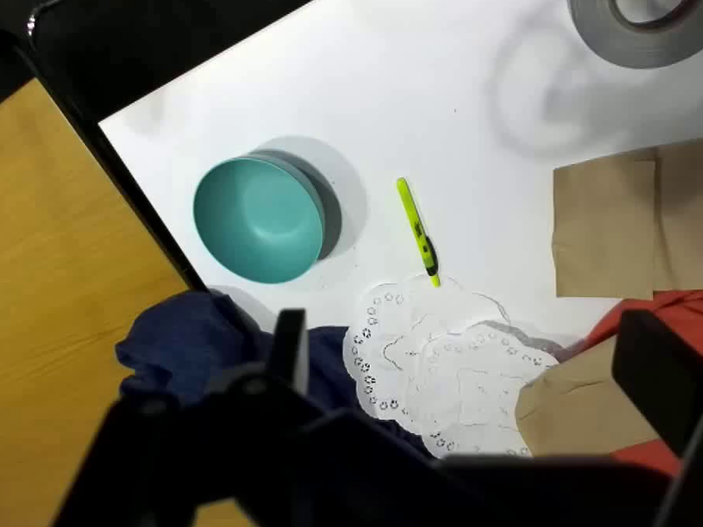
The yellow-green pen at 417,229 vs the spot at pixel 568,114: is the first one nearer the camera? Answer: No.
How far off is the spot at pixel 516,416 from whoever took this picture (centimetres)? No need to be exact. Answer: Roughly 82 centimeters.
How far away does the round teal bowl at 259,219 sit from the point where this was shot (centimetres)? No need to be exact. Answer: Roughly 77 centimeters.
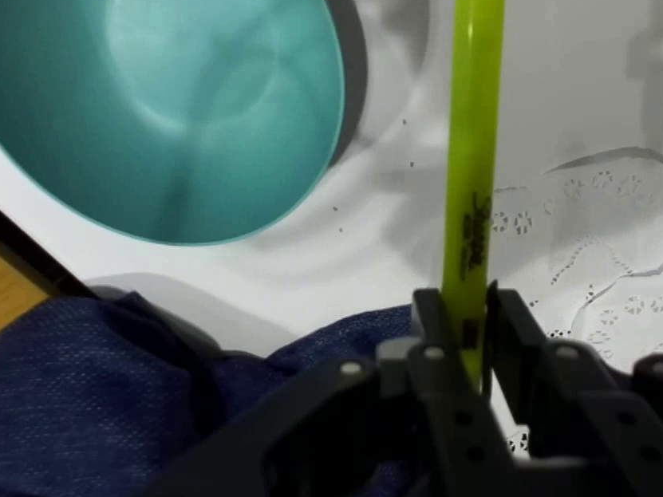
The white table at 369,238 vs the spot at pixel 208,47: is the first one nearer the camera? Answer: No.
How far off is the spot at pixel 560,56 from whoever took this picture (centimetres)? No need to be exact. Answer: Roughly 31 centimeters.
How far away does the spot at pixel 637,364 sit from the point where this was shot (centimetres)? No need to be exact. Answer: Roughly 12 centimeters.
